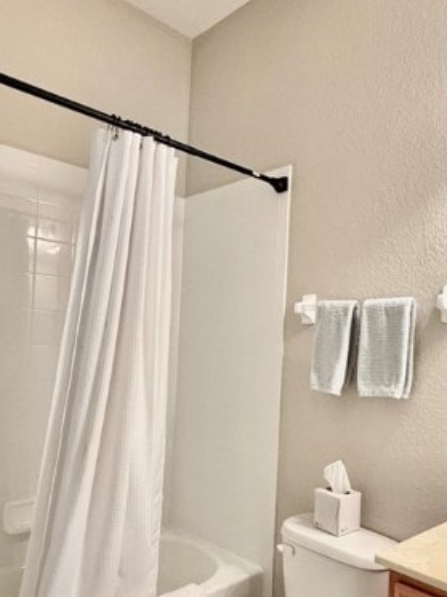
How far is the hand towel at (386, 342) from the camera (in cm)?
162.5
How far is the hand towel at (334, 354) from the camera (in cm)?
176.3
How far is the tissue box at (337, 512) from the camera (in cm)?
163.0
